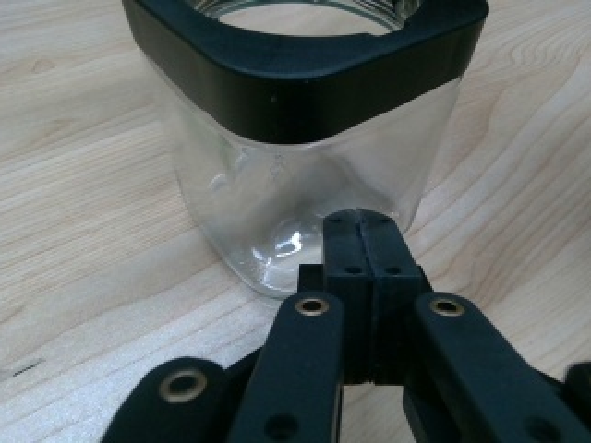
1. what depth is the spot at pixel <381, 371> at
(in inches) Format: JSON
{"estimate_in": 3.4}
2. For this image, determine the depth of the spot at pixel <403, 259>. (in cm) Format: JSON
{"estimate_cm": 8.9}
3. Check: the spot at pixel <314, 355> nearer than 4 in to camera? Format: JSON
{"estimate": true}
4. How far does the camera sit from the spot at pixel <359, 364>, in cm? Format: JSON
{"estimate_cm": 8.6}
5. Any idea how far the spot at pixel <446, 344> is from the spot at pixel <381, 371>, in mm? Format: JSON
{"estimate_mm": 27}
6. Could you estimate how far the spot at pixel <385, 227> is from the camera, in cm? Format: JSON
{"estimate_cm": 11.6}
